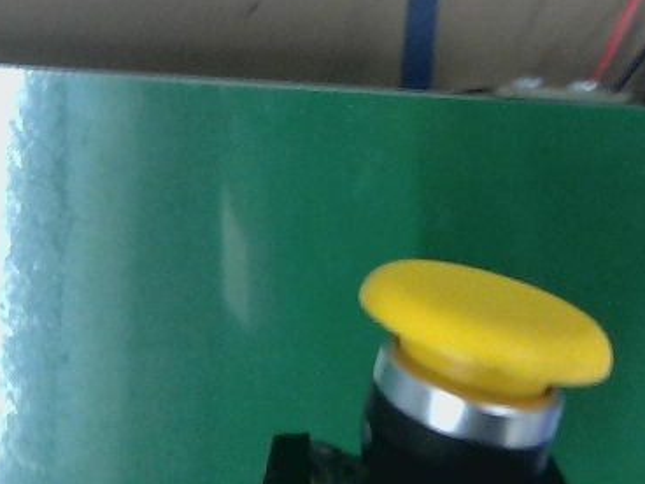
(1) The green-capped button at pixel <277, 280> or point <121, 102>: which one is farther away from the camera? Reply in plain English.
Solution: This image doesn't seem to have a green-capped button in it.
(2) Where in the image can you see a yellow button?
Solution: <486, 330>
